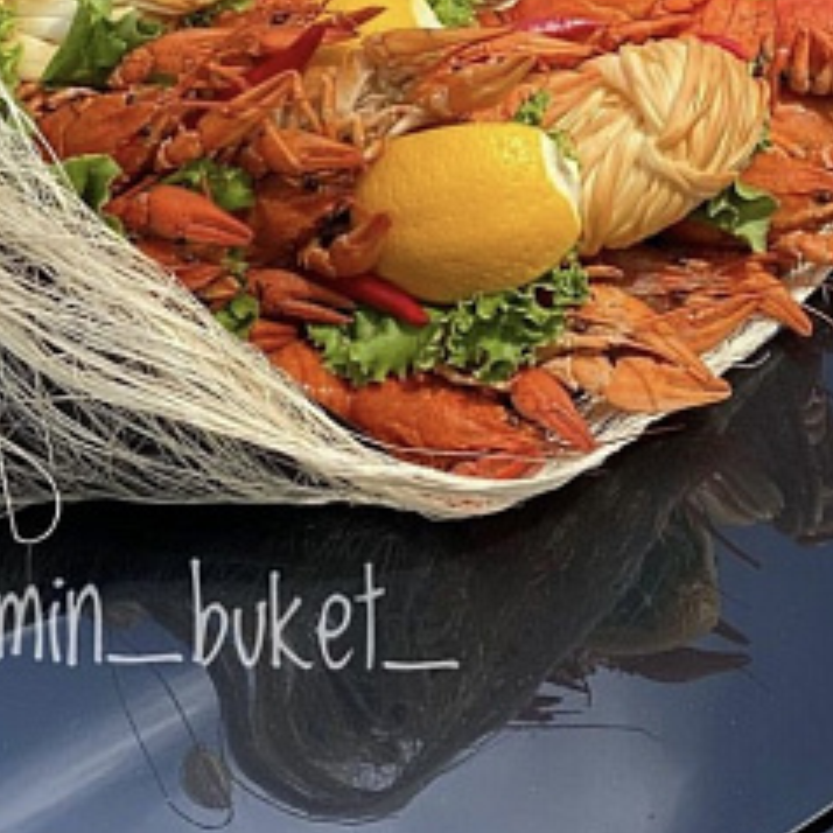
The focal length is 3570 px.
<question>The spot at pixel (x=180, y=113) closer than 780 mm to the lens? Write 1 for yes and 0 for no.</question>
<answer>0</answer>
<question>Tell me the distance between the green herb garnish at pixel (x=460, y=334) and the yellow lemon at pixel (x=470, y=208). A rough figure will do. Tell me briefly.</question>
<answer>~48 mm</answer>
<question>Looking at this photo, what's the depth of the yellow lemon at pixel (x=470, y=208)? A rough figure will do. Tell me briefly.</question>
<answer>1118 mm from the camera.</answer>
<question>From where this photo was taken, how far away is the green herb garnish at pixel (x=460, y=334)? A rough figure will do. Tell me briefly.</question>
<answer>It's roughly 1144 mm from the lens.</answer>
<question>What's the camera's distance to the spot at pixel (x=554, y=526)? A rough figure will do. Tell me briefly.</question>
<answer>1179 mm from the camera.</answer>
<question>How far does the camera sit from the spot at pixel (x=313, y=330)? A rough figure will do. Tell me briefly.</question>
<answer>Looks like 1154 mm.</answer>
